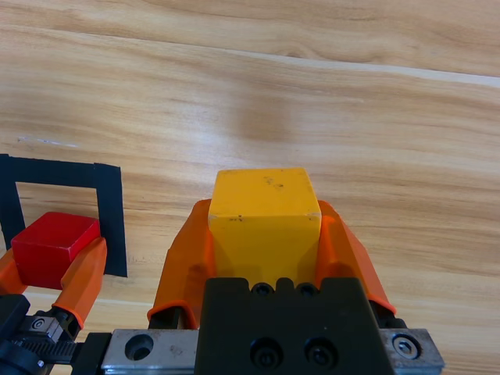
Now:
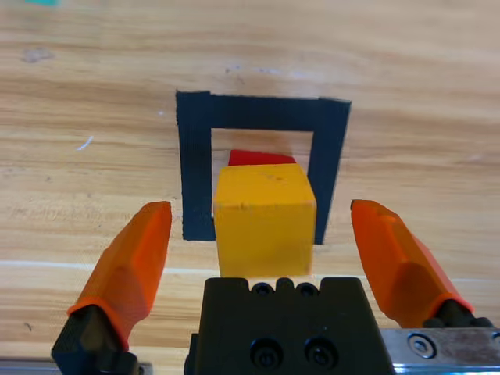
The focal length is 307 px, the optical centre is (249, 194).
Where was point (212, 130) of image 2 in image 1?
[16, 183]
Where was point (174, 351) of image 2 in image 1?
hidden
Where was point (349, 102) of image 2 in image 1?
[118, 167]
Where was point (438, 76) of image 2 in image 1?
[184, 151]
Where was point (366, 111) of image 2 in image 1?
[132, 174]
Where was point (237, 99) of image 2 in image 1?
[30, 161]
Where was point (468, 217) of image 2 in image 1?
hidden
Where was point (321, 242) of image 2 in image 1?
[126, 275]
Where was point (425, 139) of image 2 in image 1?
[188, 198]
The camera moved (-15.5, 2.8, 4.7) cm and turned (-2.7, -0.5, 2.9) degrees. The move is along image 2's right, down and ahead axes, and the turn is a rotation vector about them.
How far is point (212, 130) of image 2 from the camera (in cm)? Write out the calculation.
Match in image 1: (16, 183)
Lens distortion: small
Without the rotation = (16, 183) rotated by (2.7, 0.5, -2.9) degrees = (19, 180)
Disparity in x = 19 − 212 = -193 px
Pixels from centre = 19 − 249 = -230 px
Depth = (focal length × move right − pixels from centre × move ahead) ÷ disparity = (307 × (-15.5) − (-230) × 4.7) ÷ (-193) = (-4758.5 − (-1081)) ÷ (-193) = -3677.5 ÷ (-193) = 19.1 cm
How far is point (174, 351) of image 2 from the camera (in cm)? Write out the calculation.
Match in image 1: hidden, so can't triangulate
Depth by eye ≈ 27.6 cm
